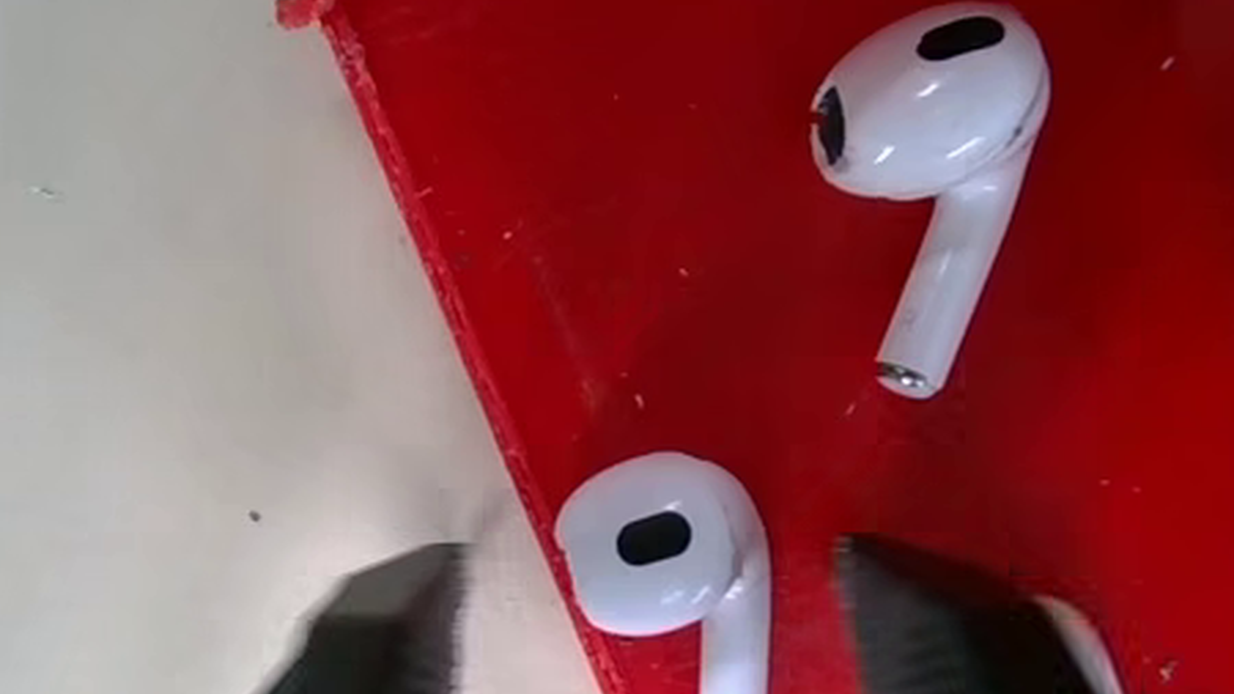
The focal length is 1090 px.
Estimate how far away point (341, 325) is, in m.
0.103
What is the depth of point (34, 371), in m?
0.104
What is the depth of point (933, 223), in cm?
9.6
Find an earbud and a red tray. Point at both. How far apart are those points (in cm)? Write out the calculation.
Earbud: pixel (933, 111), depth ~ 8.6 cm
Red tray: pixel (1207, 426), depth ~ 10.2 cm
Gap across the image ~ 3.9 cm
Depth gap = 10.2 - 8.6 = 1.6 cm
Distance = sqrt(gap across the image**2 + depth gap**2) = sqrt(3.9**2 + 1.6**2) = 4.2 cm
